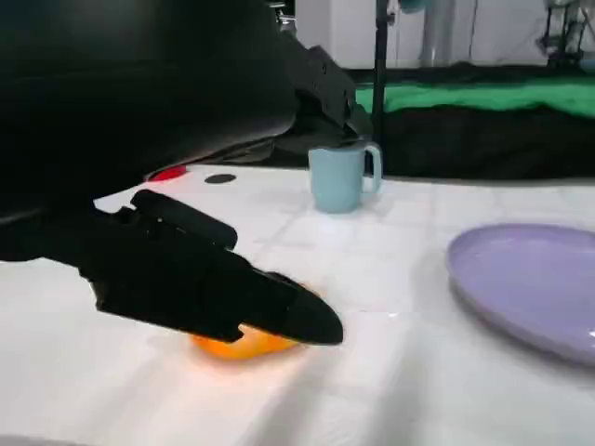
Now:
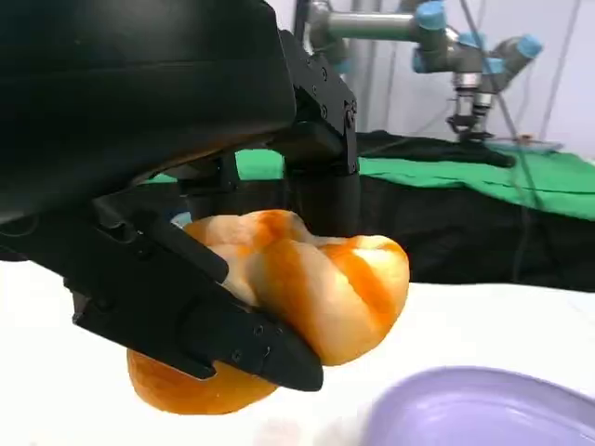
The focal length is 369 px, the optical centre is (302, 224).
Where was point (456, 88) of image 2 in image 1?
[548, 6]
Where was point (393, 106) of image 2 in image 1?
[478, 34]
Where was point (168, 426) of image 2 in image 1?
[322, 257]
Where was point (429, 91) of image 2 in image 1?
[520, 12]
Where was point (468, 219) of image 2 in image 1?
[547, 136]
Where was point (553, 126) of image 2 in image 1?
out of view
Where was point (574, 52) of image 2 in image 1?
out of view
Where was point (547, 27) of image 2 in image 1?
out of view
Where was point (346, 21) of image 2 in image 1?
out of view
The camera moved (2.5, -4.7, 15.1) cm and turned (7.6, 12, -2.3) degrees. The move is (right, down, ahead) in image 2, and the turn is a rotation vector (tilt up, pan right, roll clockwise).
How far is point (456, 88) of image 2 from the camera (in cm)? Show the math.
In image 1: (548, 6)
Lens distortion: small
Without the rotation = (548, 6) rotated by (-7.6, -12, 2.3) degrees = (444, 93)
Disparity in x = 444 - 456 = -12 px
Pixels from centre = 444 - 302 = 142 px
Depth = (focal length × move right - pixels from centre × move ahead) / disparity = (369 × 2.5 - 142 × 15.1) / (-12) = (922.5 - 2144.2) / (-12) = -1221.7 / (-12) = 101.8 cm
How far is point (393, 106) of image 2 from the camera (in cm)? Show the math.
In image 1: (478, 34)
Lens distortion: small
Without the rotation = (478, 34) rotated by (-7.6, -12, 2.3) degrees = (390, 108)
Disparity in x = 390 - 393 = -3 px, too small to triangulate
Depth by eye ≈ 198.5 cm
